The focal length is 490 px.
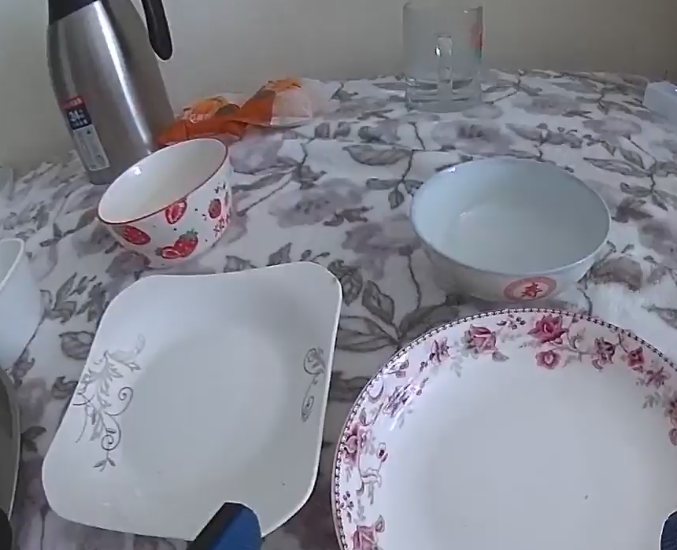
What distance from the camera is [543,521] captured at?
17.9 centimetres

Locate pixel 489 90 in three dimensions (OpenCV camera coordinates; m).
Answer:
(0.161, -0.221, 0.518)

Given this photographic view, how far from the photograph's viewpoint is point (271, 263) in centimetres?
34.7

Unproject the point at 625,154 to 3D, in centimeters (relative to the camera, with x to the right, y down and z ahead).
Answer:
(25.4, -12.3, 38.3)

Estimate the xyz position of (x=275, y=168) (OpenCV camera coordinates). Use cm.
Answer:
(-6.2, -10.0, 44.8)

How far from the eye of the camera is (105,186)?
52.8cm

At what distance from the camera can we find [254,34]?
1.957 ft

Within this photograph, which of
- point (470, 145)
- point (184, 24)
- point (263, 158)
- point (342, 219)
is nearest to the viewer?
point (342, 219)

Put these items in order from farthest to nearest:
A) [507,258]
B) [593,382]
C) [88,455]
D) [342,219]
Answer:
[342,219] > [507,258] > [88,455] > [593,382]

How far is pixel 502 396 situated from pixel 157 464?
0.190 m

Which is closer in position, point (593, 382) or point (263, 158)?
point (593, 382)

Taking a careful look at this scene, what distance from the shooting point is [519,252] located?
0.291 m

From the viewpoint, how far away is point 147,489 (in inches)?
8.96

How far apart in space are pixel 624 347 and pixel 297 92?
41.3 cm

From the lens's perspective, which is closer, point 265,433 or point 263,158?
point 265,433

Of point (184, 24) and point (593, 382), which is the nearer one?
point (593, 382)

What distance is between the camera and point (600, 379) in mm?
218

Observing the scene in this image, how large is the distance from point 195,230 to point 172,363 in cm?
10.4

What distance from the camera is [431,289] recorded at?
0.297 m

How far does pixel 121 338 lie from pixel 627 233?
0.356m

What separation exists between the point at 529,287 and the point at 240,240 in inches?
9.05

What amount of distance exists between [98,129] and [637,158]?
1.827 ft

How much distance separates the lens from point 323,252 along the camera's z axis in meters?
0.344
